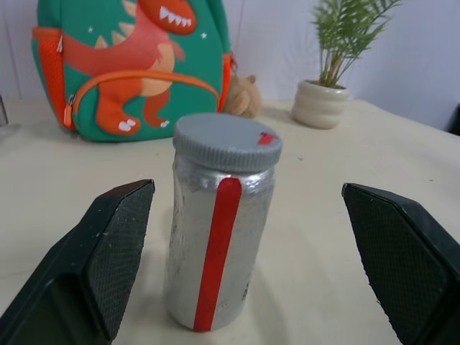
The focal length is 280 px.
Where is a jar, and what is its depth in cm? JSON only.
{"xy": [219, 245], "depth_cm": 12.5}
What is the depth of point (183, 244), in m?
0.129
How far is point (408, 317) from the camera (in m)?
0.068
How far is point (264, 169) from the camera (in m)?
0.118
